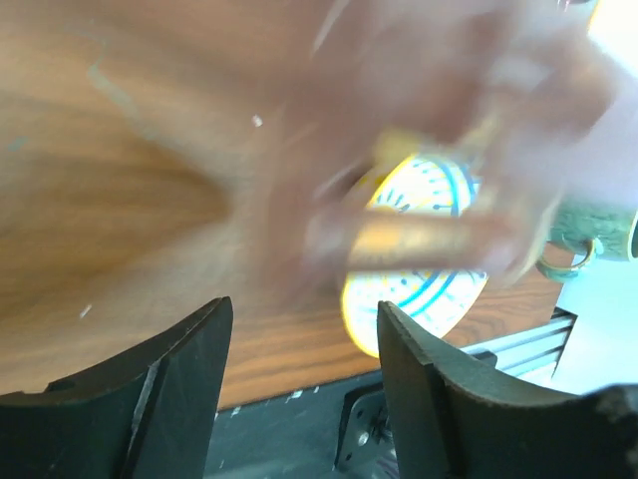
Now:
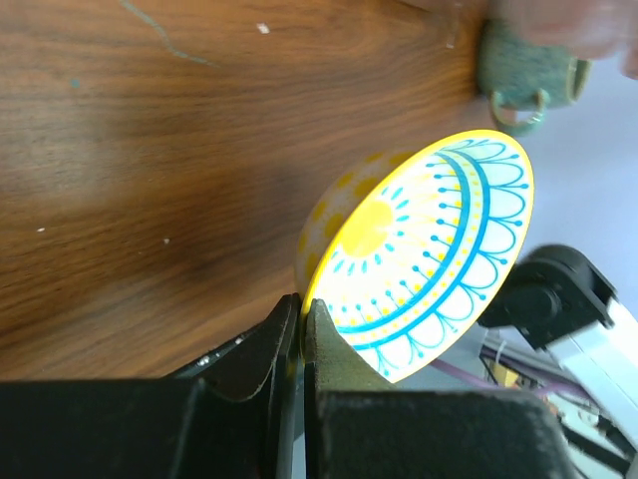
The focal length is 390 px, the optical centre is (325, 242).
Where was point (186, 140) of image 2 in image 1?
[136, 215]
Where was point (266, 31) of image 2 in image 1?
[260, 124]
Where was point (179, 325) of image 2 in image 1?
hidden
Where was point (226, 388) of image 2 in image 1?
on the gripper
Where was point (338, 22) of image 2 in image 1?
[352, 128]
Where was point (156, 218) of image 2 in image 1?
[79, 285]
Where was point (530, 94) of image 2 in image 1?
[581, 239]
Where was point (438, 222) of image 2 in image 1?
hidden
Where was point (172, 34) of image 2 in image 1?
[144, 113]
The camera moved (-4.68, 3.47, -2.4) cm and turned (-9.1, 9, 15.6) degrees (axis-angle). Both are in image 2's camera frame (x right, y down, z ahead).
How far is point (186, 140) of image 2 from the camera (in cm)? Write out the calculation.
Same point in image 1: (136, 215)
Lens distortion: small
Without the rotation = (136, 215) rotated by (9.1, -9, -15.6) degrees = (41, 214)
Parallax in x = 41 − 186 = -145 px
Pixels from centre = 41 − 325 = -284 px
Depth = (focal length × move right − pixels from centre × move ahead) ÷ parallax = (390 × (-4.68) − (-284) × (-2.4)) ÷ (-145) = (-1825.2 − 681.6) ÷ (-145) = -2506.8 ÷ (-145) = 17.3 cm
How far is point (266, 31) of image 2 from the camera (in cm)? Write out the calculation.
Same point in image 1: (260, 124)
Lens distortion: small
Without the rotation = (260, 124) rotated by (9.1, -9, -15.6) degrees = (147, 79)
Parallax in x = 147 − 266 = -119 px
Pixels from centre = 147 − 325 = -178 px
Depth = (focal length × move right − pixels from centre × move ahead) ÷ parallax = (390 × (-4.68) − (-178) × (-2.4)) ÷ (-119) = (-1825.2 − 427.2) ÷ (-119) = -2252.4 ÷ (-119) = 18.9 cm
